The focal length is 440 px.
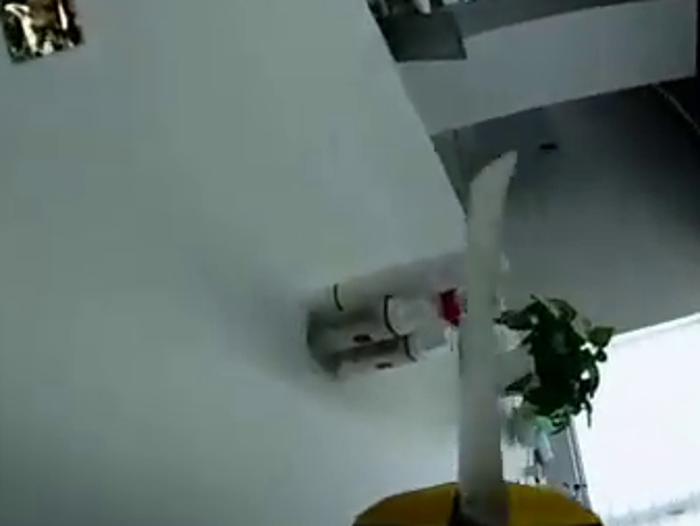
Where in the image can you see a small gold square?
(38, 13)

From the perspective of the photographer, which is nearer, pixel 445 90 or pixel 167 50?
pixel 167 50

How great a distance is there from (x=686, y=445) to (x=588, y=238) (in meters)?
1.582

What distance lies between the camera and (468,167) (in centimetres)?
351.0

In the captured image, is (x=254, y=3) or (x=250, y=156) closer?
(x=250, y=156)

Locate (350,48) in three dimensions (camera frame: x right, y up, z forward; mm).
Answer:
(-20, 382, 729)

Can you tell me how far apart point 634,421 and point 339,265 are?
2.437 metres

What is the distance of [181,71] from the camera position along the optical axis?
0.315m

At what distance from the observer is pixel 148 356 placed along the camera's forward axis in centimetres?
23.6

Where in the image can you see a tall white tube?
[485,346]

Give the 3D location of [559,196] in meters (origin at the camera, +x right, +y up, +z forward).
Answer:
(1.551, 0.522, 2.998)

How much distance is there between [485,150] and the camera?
3.532m

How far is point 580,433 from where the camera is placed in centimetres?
218.4

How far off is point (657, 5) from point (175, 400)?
3182mm

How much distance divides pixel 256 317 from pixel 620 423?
2.550 meters

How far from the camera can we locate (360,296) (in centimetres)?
38.1

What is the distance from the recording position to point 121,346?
221mm

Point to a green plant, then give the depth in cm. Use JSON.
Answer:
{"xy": [557, 358], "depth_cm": 104.7}

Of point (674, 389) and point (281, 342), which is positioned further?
point (674, 389)

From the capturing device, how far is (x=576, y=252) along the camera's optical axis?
8.922 ft
